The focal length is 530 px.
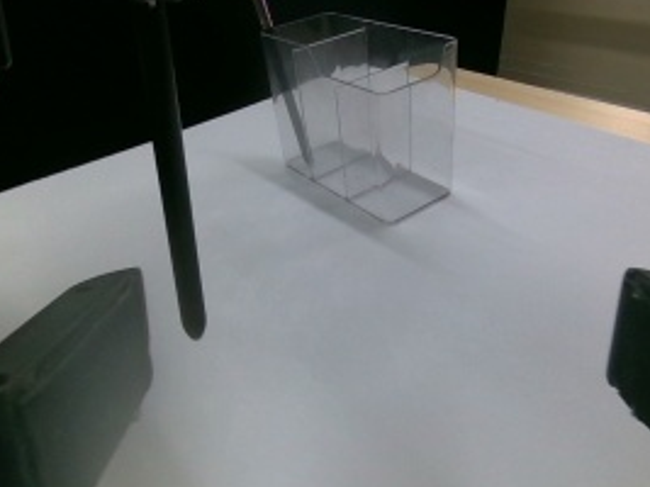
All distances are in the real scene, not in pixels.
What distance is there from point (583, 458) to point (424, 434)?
0.058 m

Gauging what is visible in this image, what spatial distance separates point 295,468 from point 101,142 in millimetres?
677

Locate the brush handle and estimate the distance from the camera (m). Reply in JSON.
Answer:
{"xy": [178, 210], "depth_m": 0.137}

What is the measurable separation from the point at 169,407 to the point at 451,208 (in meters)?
0.207

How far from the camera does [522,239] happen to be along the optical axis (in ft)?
0.996

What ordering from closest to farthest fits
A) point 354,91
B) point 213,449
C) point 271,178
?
point 213,449 < point 354,91 < point 271,178

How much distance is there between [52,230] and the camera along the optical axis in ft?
1.255

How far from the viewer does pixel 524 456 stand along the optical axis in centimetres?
19.5

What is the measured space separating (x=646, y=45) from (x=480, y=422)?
147.6cm

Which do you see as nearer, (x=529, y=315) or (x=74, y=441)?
(x=74, y=441)

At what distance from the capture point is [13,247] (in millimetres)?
371

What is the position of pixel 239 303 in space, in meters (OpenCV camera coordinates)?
(-0.046, 0.033, 0.289)

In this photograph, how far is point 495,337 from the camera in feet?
0.804

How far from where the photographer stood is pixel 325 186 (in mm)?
372

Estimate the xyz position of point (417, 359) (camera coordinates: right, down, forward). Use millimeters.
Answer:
(43, 53, 241)

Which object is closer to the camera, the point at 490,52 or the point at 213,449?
the point at 213,449

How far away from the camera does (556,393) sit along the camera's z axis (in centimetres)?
21.6

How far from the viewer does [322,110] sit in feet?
1.088
